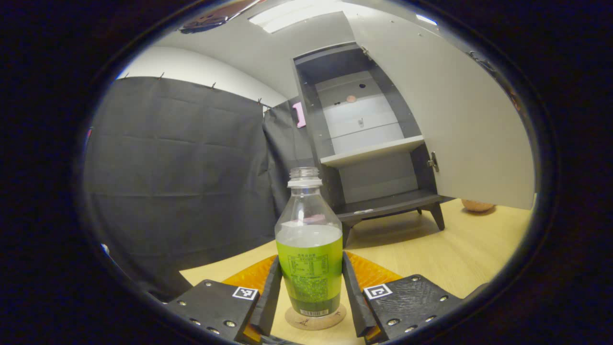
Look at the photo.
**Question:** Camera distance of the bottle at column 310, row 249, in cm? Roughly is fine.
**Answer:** About 10 cm

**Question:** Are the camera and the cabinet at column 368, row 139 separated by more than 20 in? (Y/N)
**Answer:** Y

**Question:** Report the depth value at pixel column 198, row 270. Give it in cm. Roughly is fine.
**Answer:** About 37 cm

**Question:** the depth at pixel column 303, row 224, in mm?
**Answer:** About 112 mm

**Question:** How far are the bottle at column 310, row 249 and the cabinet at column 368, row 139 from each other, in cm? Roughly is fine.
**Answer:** About 71 cm

